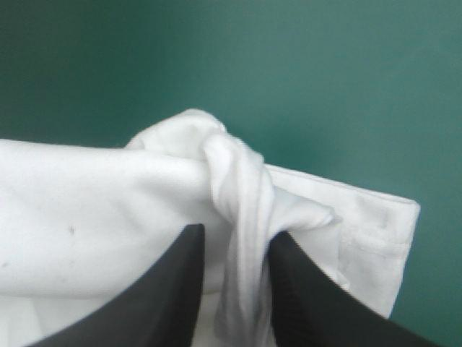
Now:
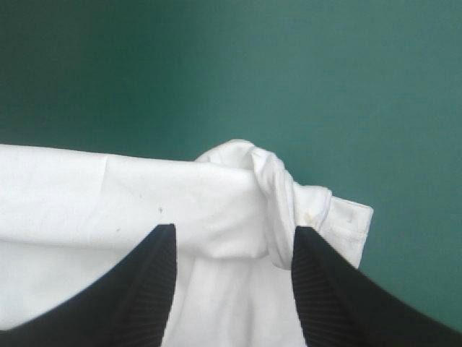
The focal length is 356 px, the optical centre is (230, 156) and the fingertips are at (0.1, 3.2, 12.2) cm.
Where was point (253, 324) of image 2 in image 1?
out of view
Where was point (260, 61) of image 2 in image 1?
out of view
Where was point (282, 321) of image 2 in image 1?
out of view
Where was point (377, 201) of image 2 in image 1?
[425, 195]
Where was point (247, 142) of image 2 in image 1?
[208, 116]
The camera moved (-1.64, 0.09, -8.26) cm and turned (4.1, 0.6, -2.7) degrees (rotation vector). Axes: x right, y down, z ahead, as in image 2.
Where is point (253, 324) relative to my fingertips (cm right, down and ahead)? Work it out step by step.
Same point in image 1: out of view, so can't triangulate
Estimated depth ≈ 22.7 cm
Right of the camera = (x − centre x) × depth / focal length = (253 − 230) × 22.7 / 356 = 1.5 cm
Down from the camera = (y − centre y) × depth / focal length = (324 − 156) × 22.7 / 356 = 10.7 cm
From the fingertips = (right, down, depth) − fingertips = (1.5, 10.7, 22.7) − (0.1, 3.2, 12.2) = (1.4, 7.5, 10.5) cm
Between the fingers? no
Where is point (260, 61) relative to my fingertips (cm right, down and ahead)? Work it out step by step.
Same point in image 1: out of view, so can't triangulate
Estimated depth ≈ 24.5 cm
Right of the camera = (x − centre x) × depth / focal length = (260 − 230) × 24.5 / 356 = 2.1 cm
Down from the camera = (y − centre y) × depth / focal length = (61 − 156) × 24.5 / 356 = -6.5 cm
From the fingertips = (right, down, depth) − fingertips = (2.1, -6.5, 24.5) − (0.1, 3.2, 12.2) = (2.0, -9.7, 12.3) cm
Between the fingers? no
